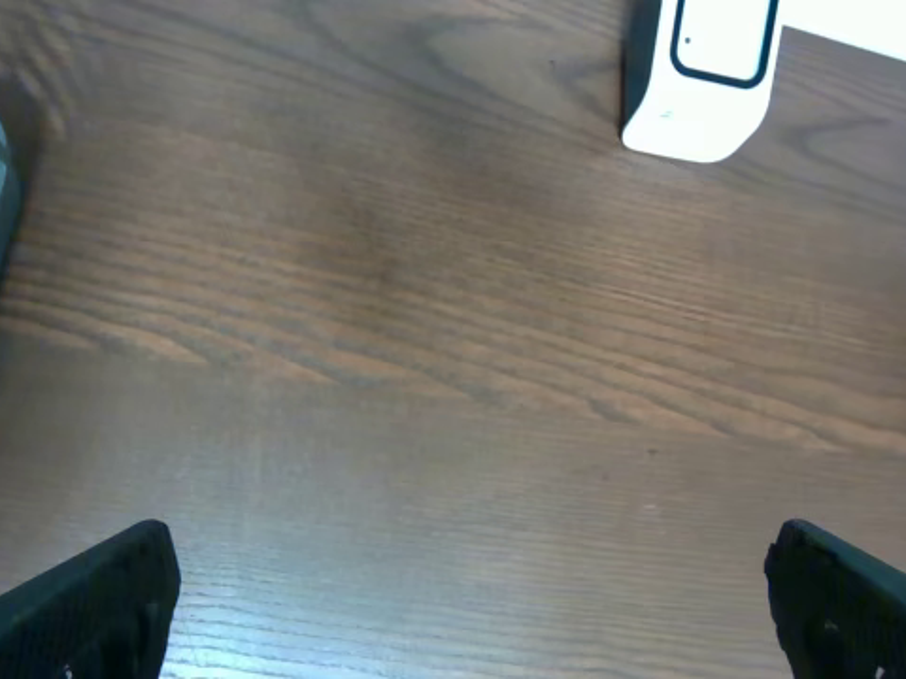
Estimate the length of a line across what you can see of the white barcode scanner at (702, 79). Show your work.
Real size: about 9.7 cm
Opposite edges: (626, 76), (771, 82)
Apparent size = sqrt((771 - 626)^2 + (82 - 76)^2) = 145 px
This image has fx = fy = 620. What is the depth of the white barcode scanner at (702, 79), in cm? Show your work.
Depth = focal length * real size / apparent size = 620 * 9.7 / 145 = 41.5 cm
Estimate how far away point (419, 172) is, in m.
0.415
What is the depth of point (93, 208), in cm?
36.4
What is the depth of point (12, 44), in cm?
37.2
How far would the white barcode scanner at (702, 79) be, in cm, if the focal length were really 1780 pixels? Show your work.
Depth = focal length * real size / apparent size = 1780 * 9.7 / 145 = 119.1 cm
